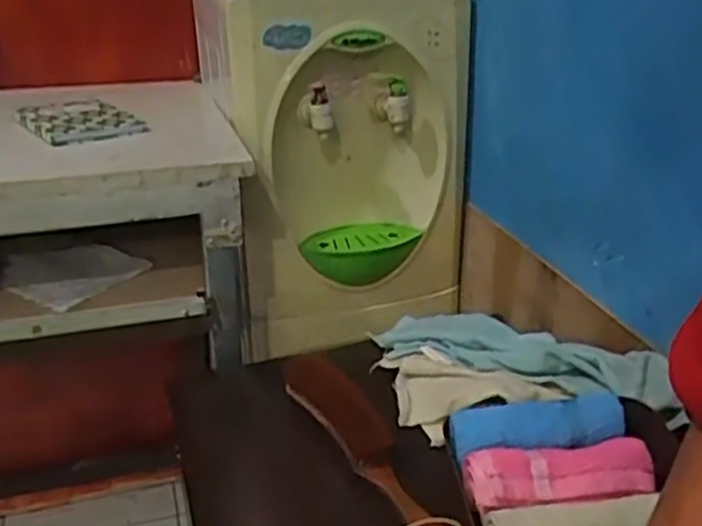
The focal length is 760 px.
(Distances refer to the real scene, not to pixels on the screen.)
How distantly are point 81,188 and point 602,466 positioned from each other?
0.535 metres

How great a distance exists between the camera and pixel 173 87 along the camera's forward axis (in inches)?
49.24

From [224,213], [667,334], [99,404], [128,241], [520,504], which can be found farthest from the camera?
[99,404]

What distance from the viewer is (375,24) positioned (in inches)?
37.86

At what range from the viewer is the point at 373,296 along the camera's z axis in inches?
41.93

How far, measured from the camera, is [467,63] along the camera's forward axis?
39.35 inches

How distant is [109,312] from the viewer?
32.19 inches

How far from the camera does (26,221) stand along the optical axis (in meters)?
0.733

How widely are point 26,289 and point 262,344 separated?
0.329m

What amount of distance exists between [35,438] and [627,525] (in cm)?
118.0

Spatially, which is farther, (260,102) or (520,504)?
(260,102)

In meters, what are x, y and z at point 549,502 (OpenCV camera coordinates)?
(0.146, 0.176, 0.560)

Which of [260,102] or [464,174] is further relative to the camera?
[464,174]

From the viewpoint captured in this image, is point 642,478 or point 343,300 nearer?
point 642,478

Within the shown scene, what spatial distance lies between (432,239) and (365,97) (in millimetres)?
217

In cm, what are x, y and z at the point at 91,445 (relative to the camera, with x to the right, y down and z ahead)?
(-50.3, 35.4, 147.8)

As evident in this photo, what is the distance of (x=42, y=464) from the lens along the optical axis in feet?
4.747

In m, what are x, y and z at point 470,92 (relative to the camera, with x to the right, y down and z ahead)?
(0.158, -0.226, 1.008)

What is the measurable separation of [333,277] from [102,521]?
2.587 ft

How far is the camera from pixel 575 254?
82.0 centimetres

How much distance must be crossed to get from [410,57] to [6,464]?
1.050m

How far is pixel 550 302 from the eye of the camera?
0.902m

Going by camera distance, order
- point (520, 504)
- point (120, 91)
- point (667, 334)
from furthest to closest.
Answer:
point (120, 91)
point (667, 334)
point (520, 504)
